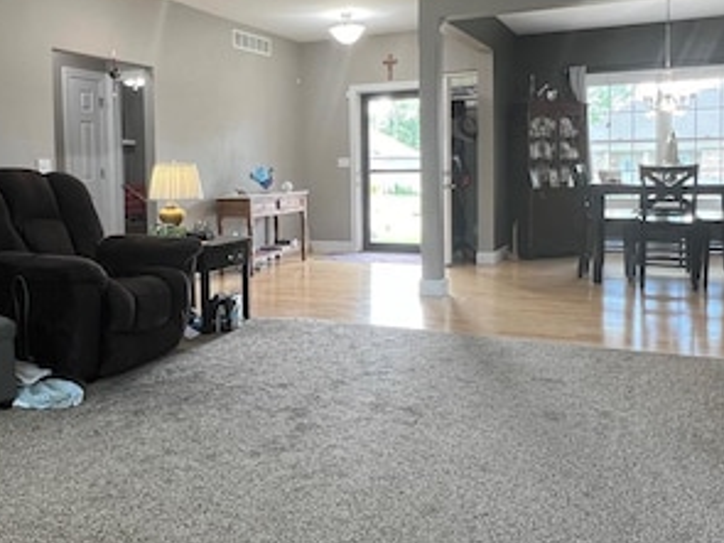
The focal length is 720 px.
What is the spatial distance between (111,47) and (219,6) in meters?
1.30

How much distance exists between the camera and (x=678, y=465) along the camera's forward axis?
2.65 metres

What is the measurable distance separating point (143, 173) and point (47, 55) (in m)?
1.40

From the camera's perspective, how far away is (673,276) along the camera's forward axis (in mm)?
6676

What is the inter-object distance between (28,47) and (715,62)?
6734mm

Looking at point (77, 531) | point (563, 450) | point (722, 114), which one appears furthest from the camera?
point (722, 114)

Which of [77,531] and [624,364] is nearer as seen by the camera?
[77,531]

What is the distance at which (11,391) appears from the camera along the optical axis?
3.14m

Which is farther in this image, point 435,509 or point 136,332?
point 136,332

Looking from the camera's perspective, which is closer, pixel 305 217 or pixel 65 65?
pixel 65 65

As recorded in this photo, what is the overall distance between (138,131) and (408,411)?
3.93m

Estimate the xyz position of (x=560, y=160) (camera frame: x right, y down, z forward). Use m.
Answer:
(2.20, -1.27, 8.10)

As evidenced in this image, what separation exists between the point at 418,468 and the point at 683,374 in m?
1.75

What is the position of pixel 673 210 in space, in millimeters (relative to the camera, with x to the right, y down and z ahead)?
(2717, -572, 6482)

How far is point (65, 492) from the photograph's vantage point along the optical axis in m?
2.37

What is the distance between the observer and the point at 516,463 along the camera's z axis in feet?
8.72

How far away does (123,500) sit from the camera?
7.65 ft

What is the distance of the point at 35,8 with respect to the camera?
4.75 m

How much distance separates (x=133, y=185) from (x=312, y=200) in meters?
2.97

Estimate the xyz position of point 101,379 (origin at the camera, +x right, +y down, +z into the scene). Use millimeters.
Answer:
(-1318, 530, 3603)

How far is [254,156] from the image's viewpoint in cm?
757

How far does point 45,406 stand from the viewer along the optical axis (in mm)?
3183

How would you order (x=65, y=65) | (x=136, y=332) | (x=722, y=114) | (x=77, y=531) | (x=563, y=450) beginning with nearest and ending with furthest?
(x=77, y=531)
(x=563, y=450)
(x=136, y=332)
(x=65, y=65)
(x=722, y=114)
